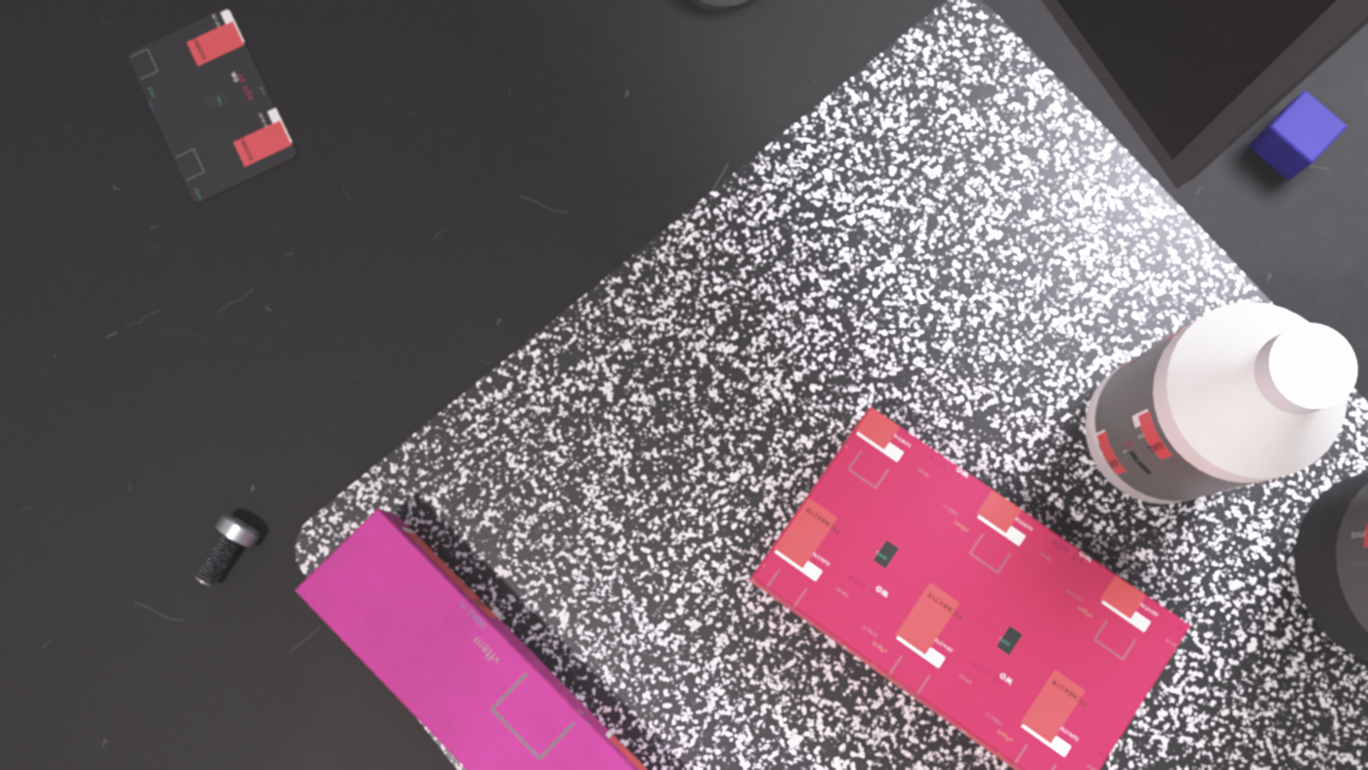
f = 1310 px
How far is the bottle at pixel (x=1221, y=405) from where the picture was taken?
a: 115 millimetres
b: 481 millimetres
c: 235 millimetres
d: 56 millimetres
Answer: b: 481 millimetres
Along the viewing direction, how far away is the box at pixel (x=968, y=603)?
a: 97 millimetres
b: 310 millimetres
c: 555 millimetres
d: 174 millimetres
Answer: c: 555 millimetres
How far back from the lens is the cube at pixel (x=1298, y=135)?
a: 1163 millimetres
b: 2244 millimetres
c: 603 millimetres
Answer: c: 603 millimetres
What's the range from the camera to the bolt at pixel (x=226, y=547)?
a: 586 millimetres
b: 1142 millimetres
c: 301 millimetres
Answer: a: 586 millimetres
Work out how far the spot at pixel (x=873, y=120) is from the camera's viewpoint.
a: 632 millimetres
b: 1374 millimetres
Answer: a: 632 millimetres
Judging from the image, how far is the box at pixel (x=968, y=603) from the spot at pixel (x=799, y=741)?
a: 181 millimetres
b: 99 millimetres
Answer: b: 99 millimetres
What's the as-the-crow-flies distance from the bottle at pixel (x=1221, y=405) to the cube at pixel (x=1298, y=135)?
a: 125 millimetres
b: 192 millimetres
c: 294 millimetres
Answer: b: 192 millimetres
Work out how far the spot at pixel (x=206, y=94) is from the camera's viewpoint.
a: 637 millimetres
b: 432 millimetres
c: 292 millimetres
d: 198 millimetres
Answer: a: 637 millimetres
